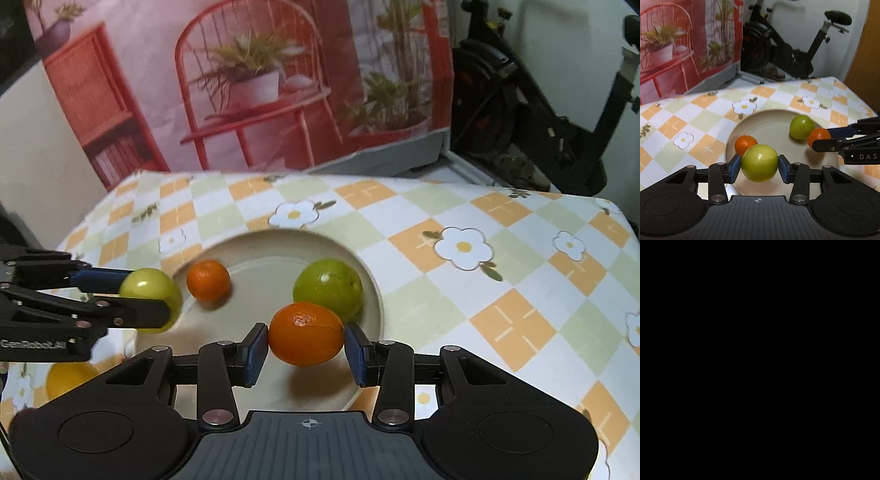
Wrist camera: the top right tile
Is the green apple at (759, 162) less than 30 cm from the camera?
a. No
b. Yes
b
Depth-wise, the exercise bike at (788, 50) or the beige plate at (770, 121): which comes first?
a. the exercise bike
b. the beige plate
b
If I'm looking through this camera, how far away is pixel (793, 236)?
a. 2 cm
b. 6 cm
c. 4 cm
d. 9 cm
c
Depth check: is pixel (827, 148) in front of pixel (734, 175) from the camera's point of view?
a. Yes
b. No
b
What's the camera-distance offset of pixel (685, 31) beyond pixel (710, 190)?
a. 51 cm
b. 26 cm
a
